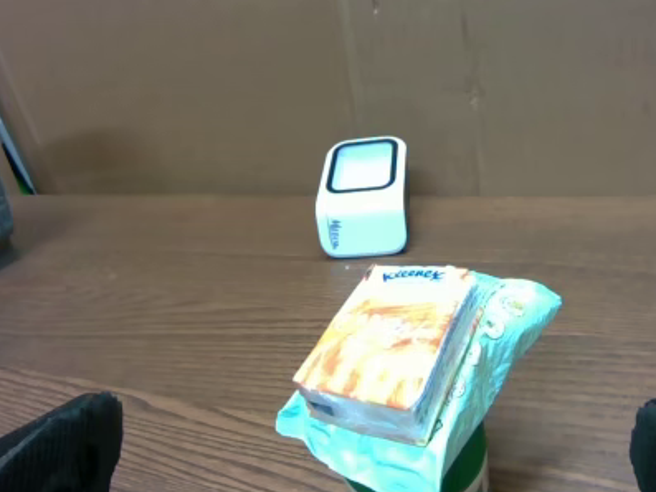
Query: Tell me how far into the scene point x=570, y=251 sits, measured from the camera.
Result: Roughly 0.479 m.
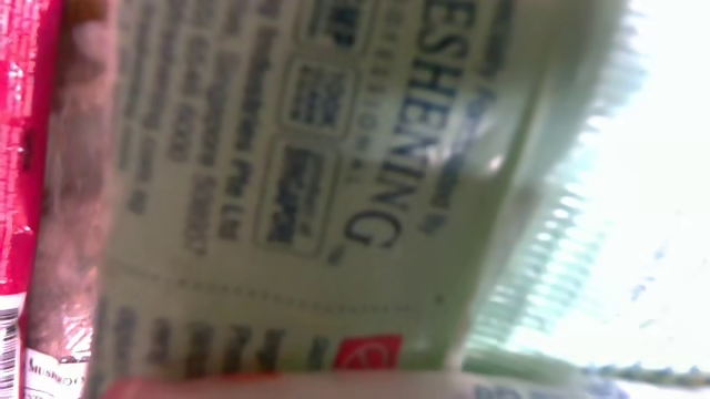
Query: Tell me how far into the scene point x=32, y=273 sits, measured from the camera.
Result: Roughly 0.093 m.
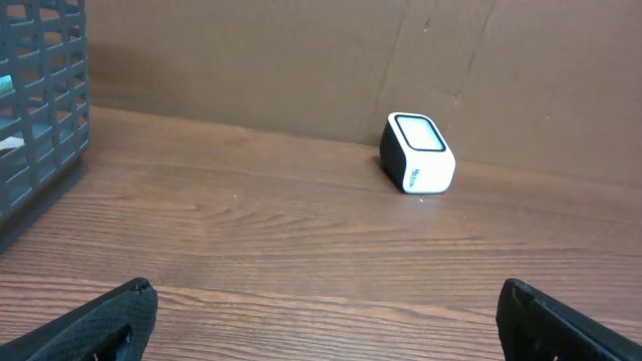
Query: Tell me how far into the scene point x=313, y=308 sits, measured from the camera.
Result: Roughly 0.293 m.
